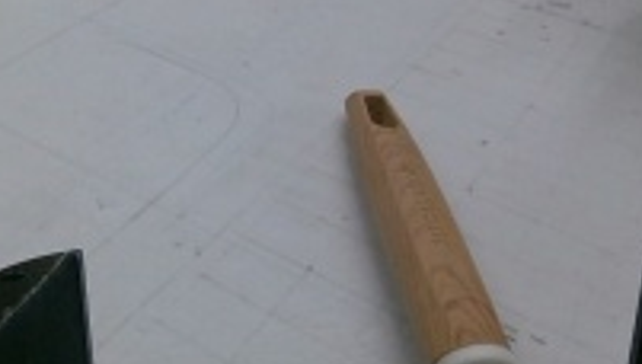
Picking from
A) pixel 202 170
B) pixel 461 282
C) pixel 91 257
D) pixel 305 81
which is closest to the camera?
pixel 461 282

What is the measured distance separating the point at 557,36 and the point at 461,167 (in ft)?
0.358

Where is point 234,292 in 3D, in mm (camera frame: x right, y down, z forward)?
(-25, 32, 195)

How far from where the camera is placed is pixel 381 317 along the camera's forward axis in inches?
7.54

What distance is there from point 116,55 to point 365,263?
0.145 metres

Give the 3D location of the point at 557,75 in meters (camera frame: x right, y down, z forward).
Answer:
(0.096, -0.043, 0.293)

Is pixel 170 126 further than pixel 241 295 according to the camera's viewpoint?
Yes

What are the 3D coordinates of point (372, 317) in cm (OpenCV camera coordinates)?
(1.4, 3.8, 19.1)

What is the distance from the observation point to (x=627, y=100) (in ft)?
0.928

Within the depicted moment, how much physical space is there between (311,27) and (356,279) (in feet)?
0.480

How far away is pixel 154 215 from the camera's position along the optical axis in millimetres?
216

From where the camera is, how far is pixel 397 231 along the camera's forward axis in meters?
0.196

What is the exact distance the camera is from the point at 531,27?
0.323 meters

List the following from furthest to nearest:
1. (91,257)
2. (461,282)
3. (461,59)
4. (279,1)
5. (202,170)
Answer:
(279,1) → (461,59) → (202,170) → (91,257) → (461,282)

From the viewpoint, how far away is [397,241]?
19.4cm

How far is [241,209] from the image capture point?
221 millimetres

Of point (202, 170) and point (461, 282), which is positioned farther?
point (202, 170)

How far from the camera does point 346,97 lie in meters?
0.273

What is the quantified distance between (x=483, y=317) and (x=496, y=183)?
0.262 feet

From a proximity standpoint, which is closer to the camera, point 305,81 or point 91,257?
point 91,257

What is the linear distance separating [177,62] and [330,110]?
0.222 ft

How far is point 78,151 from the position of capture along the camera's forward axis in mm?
237

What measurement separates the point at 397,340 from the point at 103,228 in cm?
9.5
